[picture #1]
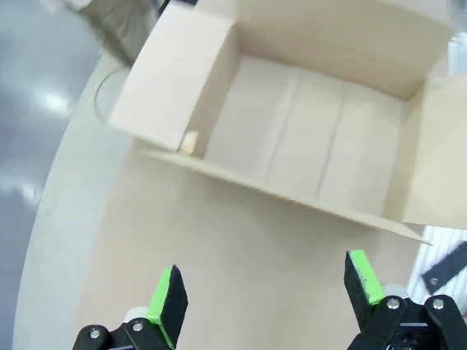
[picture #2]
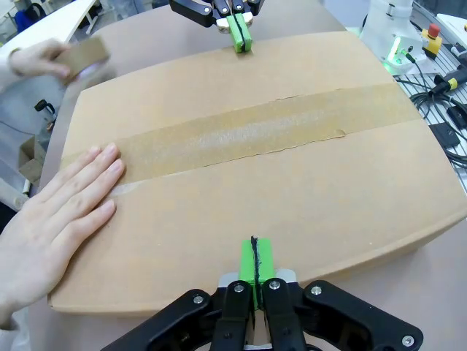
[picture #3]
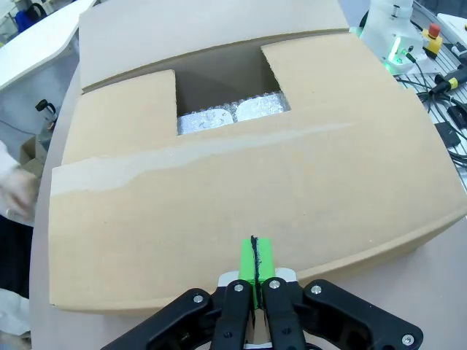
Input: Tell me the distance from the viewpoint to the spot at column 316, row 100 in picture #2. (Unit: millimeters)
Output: roughly 214 millimetres
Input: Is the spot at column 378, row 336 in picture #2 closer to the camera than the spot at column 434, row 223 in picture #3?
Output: yep
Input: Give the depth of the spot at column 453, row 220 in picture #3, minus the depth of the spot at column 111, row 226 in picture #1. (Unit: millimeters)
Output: -397 millimetres
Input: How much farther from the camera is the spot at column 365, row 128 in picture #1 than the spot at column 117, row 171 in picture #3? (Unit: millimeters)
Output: 319 millimetres
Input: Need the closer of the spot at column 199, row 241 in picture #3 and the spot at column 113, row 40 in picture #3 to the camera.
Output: the spot at column 199, row 241 in picture #3
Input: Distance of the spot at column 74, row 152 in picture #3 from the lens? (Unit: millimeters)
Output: roughly 228 millimetres
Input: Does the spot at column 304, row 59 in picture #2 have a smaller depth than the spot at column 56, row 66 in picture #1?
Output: yep
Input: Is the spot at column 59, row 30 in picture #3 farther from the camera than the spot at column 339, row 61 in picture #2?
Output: yep
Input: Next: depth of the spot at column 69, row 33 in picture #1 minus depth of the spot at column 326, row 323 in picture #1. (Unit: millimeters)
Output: roughly 1365 millimetres
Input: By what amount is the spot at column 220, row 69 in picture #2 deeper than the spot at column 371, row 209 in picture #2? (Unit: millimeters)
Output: roughly 92 millimetres
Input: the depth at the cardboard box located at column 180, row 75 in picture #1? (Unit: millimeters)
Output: roughly 449 millimetres
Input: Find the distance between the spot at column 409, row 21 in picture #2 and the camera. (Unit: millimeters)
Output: roughly 482 millimetres
